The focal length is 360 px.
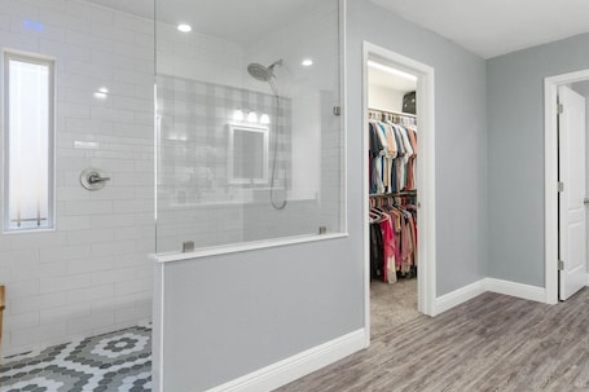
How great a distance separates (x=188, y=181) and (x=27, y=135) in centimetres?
163

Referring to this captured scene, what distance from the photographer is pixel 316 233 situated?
240 centimetres

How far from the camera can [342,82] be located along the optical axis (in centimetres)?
247

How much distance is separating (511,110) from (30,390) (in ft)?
15.0

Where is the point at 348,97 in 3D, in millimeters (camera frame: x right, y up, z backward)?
(381, 690, -2513)

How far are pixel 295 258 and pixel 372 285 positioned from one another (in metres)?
2.29

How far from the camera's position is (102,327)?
112 inches

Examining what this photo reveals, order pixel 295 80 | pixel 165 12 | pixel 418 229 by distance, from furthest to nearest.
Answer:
pixel 418 229
pixel 295 80
pixel 165 12

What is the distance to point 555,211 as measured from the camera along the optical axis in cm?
351

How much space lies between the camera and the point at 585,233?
406cm

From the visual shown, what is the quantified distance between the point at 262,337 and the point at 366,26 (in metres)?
2.24

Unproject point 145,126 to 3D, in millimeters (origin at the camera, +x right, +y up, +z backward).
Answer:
(-1239, 586, -3025)

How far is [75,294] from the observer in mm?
2733

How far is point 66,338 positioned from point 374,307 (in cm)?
256

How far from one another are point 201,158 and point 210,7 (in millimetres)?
837

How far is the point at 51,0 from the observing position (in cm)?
258

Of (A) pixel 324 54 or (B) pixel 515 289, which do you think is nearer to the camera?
(A) pixel 324 54

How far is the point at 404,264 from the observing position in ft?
14.6

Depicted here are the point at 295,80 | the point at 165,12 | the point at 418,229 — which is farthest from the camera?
the point at 418,229

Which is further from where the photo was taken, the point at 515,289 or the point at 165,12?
the point at 515,289

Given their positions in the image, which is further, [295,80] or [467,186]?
[467,186]

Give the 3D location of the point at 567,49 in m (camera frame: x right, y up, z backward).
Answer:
(2.57, 1.38, -3.34)

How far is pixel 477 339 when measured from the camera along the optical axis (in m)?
2.78
